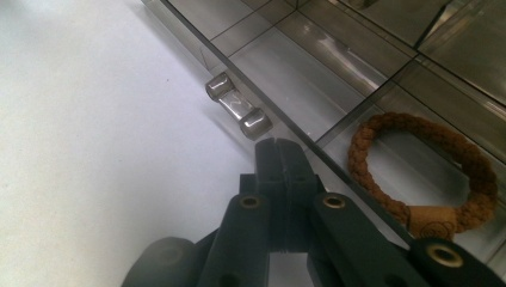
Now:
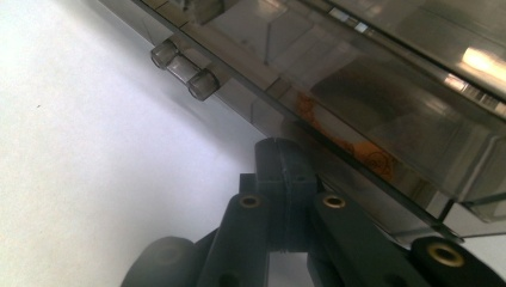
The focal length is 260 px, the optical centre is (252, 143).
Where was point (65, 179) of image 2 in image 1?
[195, 145]
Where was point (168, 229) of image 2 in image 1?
hidden
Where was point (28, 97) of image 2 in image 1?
[157, 71]
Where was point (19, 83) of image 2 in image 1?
[149, 58]
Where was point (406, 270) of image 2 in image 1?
on the gripper
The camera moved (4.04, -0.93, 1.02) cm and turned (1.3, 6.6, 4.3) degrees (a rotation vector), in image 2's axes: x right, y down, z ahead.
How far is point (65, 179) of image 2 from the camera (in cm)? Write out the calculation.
Same point in image 1: (195, 145)
Lens distortion: small
Corrected for the turn = (195, 145) rotated by (-1.3, -6.6, -4.3) degrees = (163, 157)
Parallax in x = 163 - 65 = 98 px
Pixels from centre = 163 - 252 = -89 px
Depth = (focal length · move right - pixels from centre · move ahead) / parallax = (260 · 4.04 - (-89) · 1.02) / 98 = (1050.4 - (-90.78)) / 98 = 1141.18 / 98 = 11.6 cm
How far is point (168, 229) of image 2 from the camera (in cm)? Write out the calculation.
Same point in image 1: hidden, so can't triangulate
Estimated depth ≈ 10.5 cm
